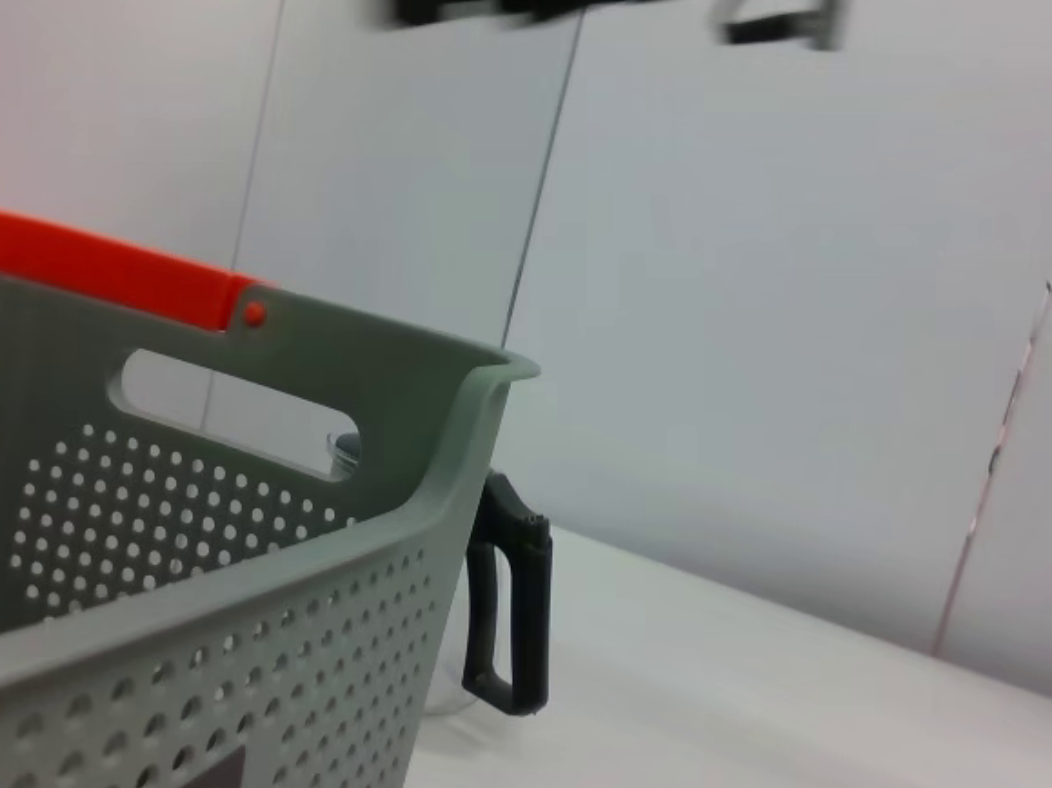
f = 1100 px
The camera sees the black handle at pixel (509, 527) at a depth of 19.7 inches.
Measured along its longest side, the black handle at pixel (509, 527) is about 4.1 inches.
